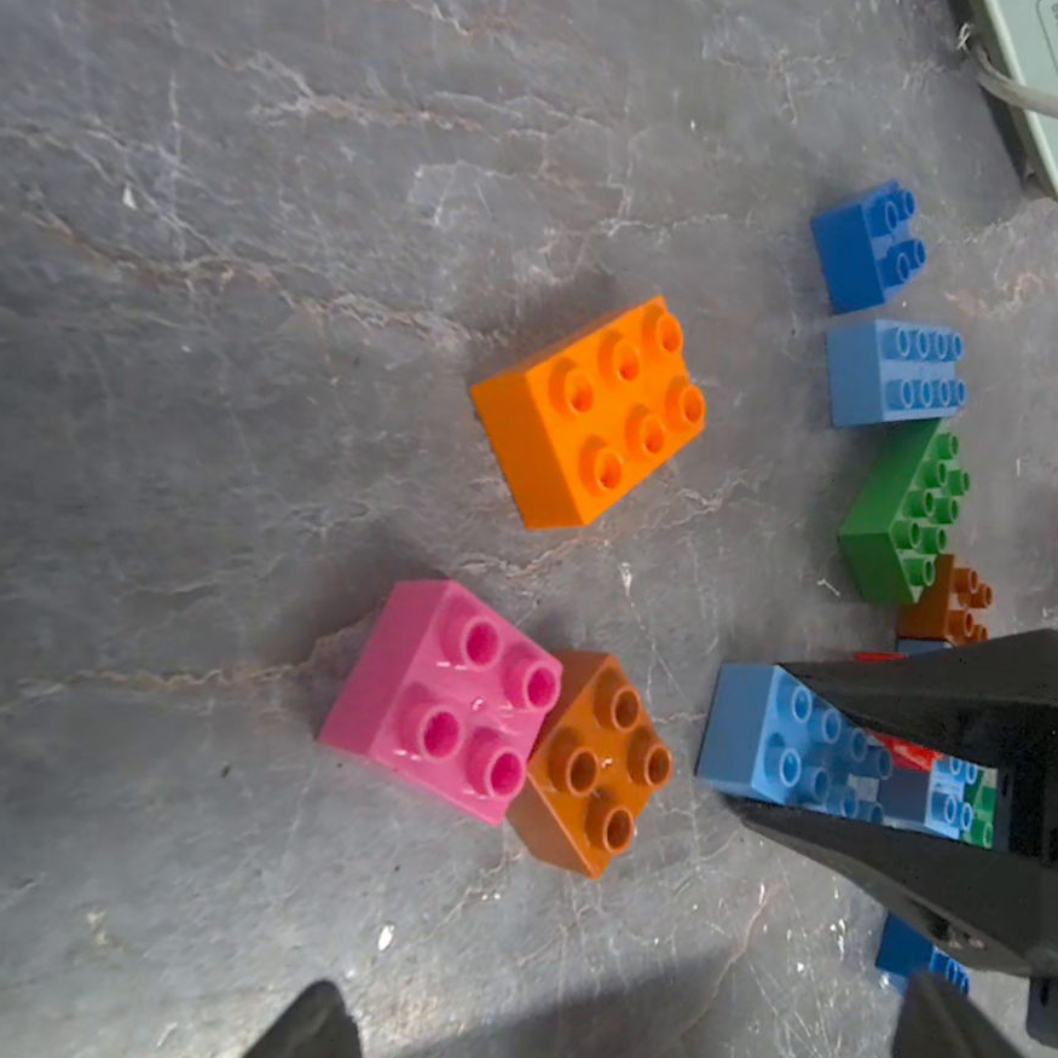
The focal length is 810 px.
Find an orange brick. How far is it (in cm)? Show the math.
Pixel: (587, 414)
Edge pixels: (562, 343), (633, 486)
Span in the image = √((633 - 562)² + (486 - 343)²) = 160 px
Actual span ≈ 3.2 cm
Depth = focal length × actual span / span in the image = 810 × 3.2 / 160 = 16.2 cm
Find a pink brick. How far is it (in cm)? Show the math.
Pixel: (450, 692)
Edge pixels: (364, 650), (538, 736)
Span in the image = √((538 - 364)² + (736 - 650)²) = 194 px
Actual span ≈ 3.5 cm
Depth = focal length × actual span / span in the image = 810 × 3.5 / 194 = 14.6 cm
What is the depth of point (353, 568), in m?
0.150
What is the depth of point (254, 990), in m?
0.135
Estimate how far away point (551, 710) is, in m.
0.164
